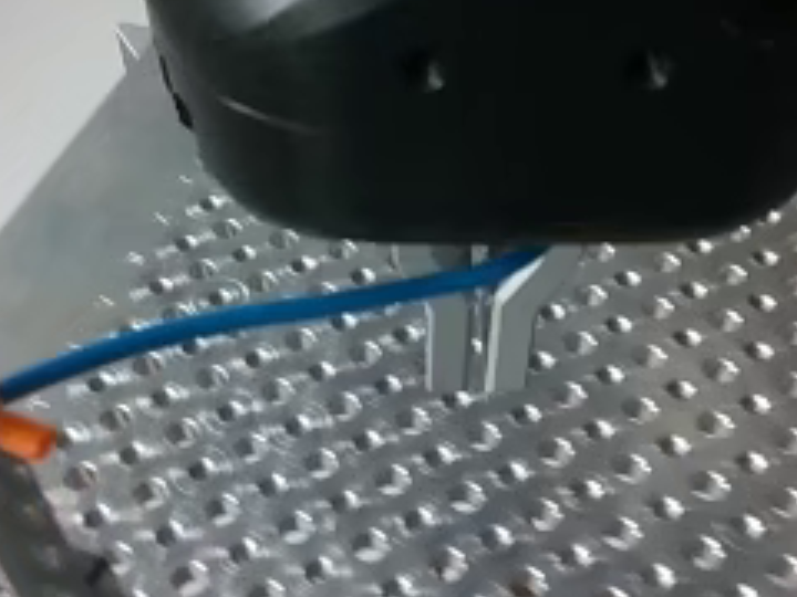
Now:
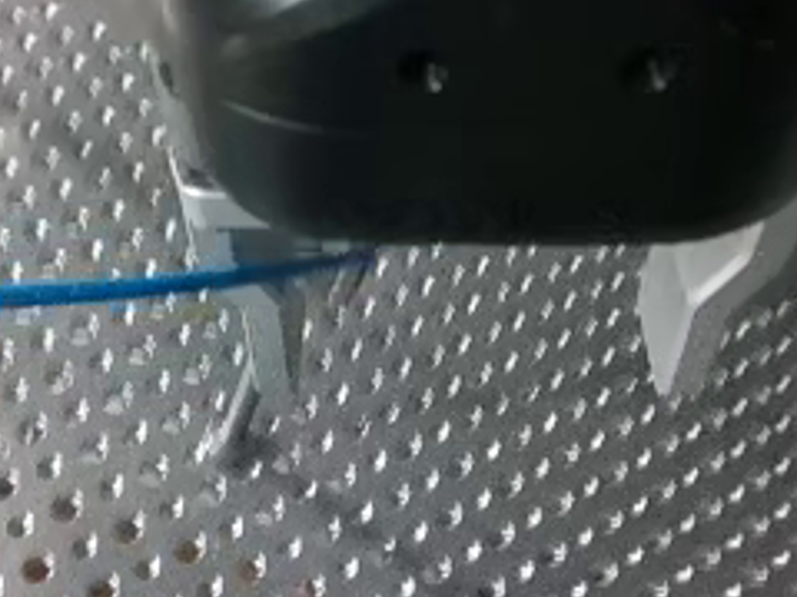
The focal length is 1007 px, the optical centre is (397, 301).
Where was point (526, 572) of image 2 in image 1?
out of view
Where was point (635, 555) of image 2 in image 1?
out of view
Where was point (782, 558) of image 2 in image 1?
out of view
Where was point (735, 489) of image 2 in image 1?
out of view
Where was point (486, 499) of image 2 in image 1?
out of view
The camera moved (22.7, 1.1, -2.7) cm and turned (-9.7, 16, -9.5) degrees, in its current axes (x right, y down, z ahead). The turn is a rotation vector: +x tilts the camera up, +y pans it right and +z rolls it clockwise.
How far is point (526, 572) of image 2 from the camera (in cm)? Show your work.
In image 1: out of view, so can't triangulate
Estimated depth ≈ 35.2 cm
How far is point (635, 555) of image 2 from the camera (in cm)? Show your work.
In image 1: out of view, so can't triangulate
Estimated depth ≈ 36.9 cm
